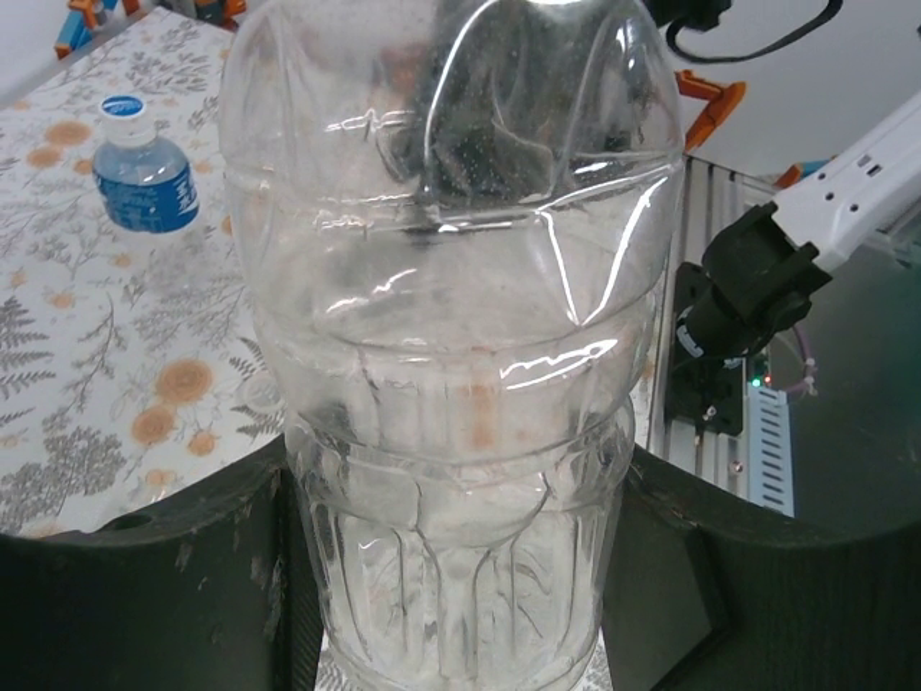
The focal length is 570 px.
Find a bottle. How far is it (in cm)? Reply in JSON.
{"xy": [141, 173], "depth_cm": 39.0}
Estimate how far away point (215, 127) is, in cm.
61.2
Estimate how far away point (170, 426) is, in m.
0.417
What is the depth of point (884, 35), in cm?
58.0
